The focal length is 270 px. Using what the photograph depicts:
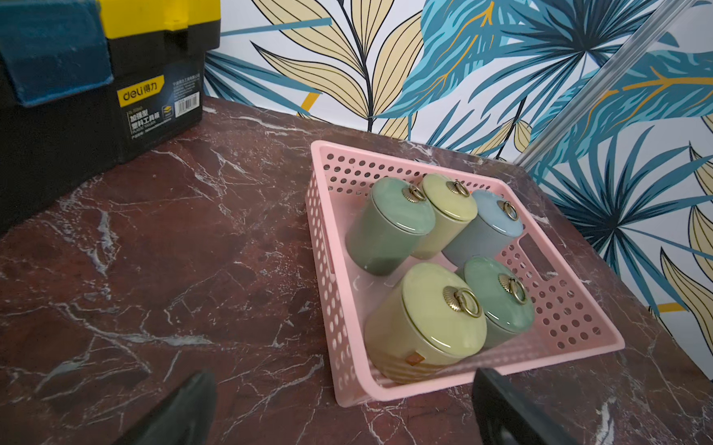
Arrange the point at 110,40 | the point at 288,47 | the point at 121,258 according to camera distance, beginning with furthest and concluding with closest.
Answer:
the point at 288,47 → the point at 121,258 → the point at 110,40

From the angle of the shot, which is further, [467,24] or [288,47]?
[467,24]

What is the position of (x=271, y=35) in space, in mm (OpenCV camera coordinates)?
(-135, -275, 424)

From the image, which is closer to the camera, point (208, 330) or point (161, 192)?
point (208, 330)

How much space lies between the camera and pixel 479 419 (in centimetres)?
9.3

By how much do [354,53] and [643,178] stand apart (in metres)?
0.689

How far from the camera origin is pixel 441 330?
21.2cm

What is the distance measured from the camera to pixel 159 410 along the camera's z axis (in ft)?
0.223

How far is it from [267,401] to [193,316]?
0.302 feet

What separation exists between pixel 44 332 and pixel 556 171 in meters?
1.015

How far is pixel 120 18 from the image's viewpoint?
20.1 centimetres

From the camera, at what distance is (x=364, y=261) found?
325 millimetres

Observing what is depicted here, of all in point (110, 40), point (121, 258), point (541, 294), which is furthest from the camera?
point (541, 294)

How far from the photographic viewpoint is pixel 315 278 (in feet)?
0.988

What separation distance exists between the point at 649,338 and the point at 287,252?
65.7 centimetres

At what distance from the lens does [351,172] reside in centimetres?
36.1

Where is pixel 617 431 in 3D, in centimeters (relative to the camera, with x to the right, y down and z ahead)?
(32.0, 24.1, 34.6)

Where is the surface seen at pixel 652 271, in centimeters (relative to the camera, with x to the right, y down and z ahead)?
(64.3, 10.2, 62.3)

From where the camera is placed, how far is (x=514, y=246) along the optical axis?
1.429ft

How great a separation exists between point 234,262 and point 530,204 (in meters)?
0.671

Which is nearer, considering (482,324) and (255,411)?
(255,411)

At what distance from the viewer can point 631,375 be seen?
424 mm

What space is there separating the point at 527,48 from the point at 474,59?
0.124 metres
